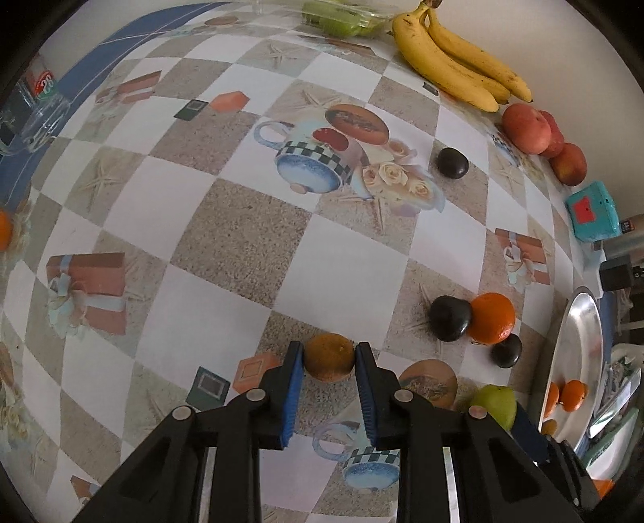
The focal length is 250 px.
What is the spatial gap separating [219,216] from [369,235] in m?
0.091

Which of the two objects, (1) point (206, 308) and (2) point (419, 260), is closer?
(1) point (206, 308)

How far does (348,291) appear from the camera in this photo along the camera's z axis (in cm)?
13.9

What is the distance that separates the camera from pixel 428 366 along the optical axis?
0.468ft

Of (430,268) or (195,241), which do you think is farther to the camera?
(430,268)

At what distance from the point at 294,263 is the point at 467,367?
0.139 m

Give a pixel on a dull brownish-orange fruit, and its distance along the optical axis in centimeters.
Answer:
(329, 356), 11.3 centimeters

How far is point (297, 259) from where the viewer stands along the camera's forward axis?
0.447 feet

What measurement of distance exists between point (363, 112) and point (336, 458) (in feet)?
0.816

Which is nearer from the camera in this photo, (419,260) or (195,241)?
(195,241)

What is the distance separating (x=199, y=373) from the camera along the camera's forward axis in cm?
11.5

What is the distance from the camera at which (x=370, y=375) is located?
9.3 centimetres

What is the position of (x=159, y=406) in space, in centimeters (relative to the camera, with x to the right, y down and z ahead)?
(-9.5, 7.1, 10.5)

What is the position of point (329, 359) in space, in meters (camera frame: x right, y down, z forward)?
(0.002, 0.036, 0.113)

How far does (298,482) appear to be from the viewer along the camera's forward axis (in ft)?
0.371

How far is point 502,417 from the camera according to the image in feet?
0.375

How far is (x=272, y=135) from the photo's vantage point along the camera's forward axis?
14.6 cm

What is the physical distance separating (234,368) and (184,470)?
0.076 m
